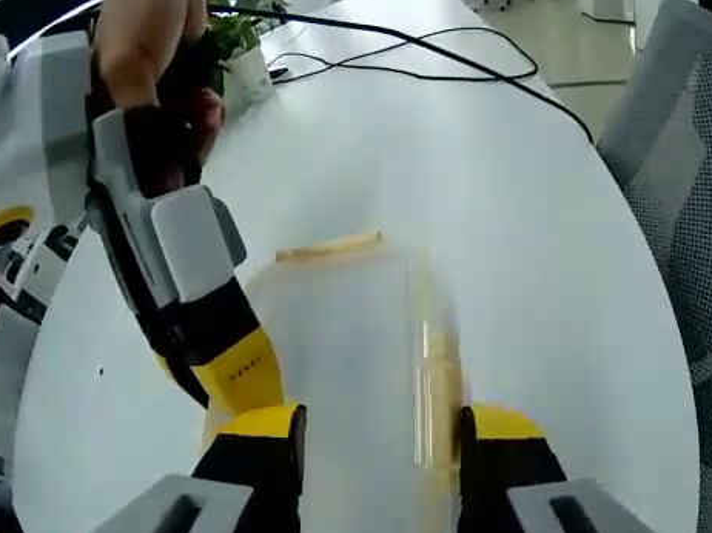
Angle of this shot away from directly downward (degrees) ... 41
